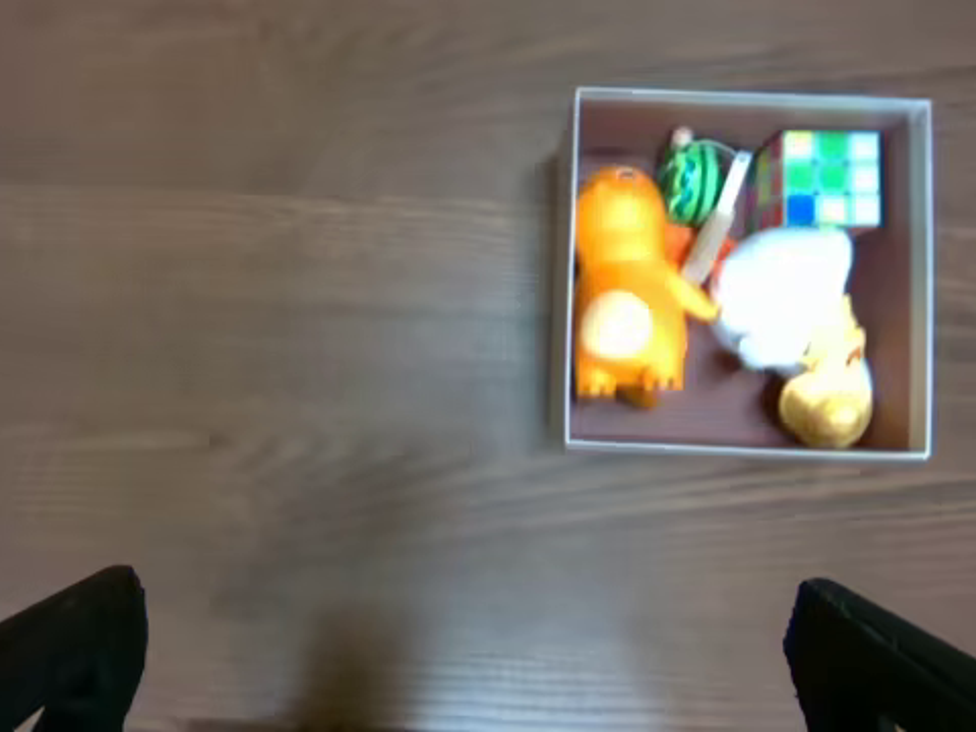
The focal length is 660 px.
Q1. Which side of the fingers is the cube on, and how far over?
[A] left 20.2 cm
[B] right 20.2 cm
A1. B

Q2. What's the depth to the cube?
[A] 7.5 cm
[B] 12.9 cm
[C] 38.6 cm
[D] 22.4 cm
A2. C

